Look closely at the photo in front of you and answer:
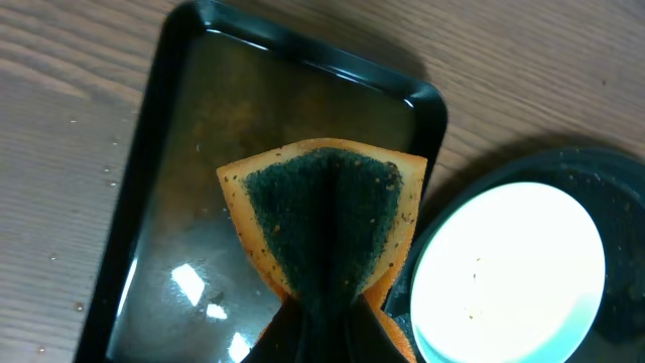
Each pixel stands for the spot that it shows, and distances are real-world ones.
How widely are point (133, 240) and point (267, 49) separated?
16.2 cm

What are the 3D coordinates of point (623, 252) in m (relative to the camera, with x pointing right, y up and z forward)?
(0.291, -0.069, 0.317)

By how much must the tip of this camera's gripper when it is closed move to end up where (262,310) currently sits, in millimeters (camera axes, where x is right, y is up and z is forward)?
(-48, -66, 159)

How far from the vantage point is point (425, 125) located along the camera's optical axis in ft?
0.80

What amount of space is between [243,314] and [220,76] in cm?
17.7

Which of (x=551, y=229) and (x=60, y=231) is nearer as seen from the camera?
(x=60, y=231)

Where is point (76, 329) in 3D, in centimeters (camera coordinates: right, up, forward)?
(-17.9, -10.6, 23.2)

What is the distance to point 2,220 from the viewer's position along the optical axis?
0.21m

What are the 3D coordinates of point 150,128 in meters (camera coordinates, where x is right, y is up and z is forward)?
(-0.109, 0.033, 0.203)

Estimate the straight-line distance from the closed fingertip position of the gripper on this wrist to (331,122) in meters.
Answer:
0.17

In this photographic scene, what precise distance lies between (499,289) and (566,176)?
0.386ft

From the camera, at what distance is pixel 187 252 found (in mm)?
237

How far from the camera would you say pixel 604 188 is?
11.86 inches

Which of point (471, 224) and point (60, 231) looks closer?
point (60, 231)

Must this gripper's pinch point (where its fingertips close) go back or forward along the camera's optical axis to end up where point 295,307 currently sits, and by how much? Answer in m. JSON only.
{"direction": "back", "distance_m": 0.021}

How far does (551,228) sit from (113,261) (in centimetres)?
35.0

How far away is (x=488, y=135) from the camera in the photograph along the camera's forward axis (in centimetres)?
27.6

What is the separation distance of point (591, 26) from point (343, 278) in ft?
1.12

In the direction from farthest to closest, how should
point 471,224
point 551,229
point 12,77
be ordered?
point 551,229
point 471,224
point 12,77

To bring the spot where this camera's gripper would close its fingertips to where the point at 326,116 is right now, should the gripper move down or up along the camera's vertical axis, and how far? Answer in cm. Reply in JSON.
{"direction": "up", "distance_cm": 8.2}

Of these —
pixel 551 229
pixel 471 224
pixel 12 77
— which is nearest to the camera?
pixel 12 77

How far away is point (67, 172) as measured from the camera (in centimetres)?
21.8

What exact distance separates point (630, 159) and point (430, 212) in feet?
0.60

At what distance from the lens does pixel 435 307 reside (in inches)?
11.05

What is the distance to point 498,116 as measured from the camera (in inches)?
10.85

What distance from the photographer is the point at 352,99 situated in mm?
246
